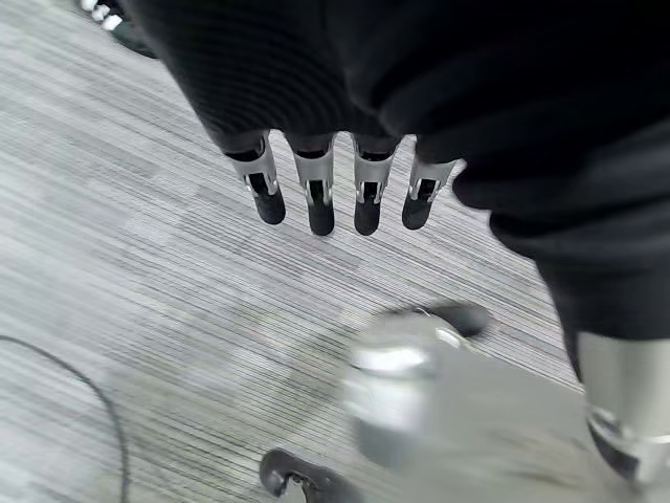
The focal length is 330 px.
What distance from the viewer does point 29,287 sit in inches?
21.77

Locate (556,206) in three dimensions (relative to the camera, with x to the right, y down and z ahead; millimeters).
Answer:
(37, -11, 57)

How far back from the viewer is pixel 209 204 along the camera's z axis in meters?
0.60

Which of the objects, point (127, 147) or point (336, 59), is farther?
point (127, 147)

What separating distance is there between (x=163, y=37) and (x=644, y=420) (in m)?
0.13

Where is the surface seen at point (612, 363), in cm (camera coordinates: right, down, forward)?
(5.9, 2.0, 7.2)

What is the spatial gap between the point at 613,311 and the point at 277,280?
545 mm

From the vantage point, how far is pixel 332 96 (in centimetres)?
7.3

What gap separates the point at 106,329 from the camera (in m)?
0.55

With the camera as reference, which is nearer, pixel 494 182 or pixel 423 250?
pixel 494 182

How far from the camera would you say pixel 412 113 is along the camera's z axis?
0.201 ft

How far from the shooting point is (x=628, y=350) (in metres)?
0.07

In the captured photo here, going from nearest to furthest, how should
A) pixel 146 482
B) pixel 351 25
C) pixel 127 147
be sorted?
pixel 351 25
pixel 146 482
pixel 127 147

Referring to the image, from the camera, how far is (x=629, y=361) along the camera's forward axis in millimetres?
69

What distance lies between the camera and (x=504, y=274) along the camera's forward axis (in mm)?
609

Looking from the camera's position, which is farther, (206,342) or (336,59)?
(206,342)

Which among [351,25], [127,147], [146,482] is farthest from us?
[127,147]

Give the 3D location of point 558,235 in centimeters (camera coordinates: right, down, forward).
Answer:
(4.0, -0.6, 6.1)

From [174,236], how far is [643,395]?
63.4cm

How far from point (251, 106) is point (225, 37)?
1.7 centimetres

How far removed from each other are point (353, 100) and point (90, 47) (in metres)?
0.86

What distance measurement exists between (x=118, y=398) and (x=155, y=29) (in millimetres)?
633

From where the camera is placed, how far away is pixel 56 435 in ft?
1.70
